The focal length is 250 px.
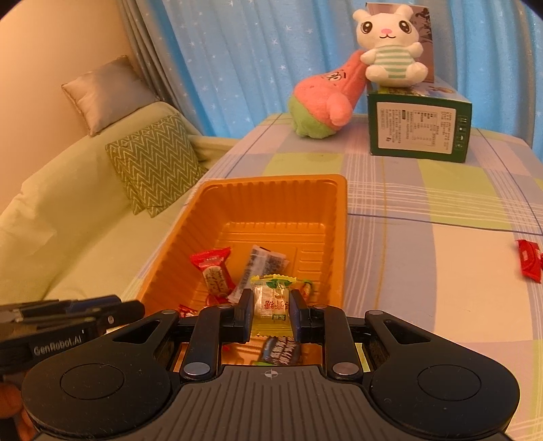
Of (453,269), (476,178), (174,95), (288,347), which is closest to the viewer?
(288,347)

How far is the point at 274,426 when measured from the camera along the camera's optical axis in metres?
0.039

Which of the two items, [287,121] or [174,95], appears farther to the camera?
[174,95]

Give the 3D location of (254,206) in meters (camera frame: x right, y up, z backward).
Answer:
(-0.023, 0.042, -0.370)

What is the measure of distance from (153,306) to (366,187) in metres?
0.347

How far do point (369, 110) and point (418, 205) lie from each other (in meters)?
0.194

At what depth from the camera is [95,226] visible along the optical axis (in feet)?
3.400

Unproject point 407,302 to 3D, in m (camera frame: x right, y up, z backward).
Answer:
(0.150, -0.074, -0.243)

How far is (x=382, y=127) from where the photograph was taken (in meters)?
0.402

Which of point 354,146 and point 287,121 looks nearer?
point 354,146

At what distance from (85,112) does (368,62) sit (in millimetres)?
1289

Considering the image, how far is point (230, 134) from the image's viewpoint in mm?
1264

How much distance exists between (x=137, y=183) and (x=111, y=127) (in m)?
0.349

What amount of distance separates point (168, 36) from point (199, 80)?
327mm

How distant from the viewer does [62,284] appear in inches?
35.89

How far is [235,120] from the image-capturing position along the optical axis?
118.9cm

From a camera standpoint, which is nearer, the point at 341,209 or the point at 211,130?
the point at 341,209

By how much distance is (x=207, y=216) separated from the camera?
36.3 centimetres

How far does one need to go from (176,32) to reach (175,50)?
0.126 meters

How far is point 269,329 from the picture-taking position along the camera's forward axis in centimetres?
12.9

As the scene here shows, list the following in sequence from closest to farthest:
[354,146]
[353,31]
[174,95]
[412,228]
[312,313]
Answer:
[312,313] → [412,228] → [354,146] → [353,31] → [174,95]

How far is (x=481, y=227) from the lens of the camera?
27.4 cm

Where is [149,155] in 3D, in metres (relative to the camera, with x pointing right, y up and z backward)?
(-0.542, 0.357, -1.013)
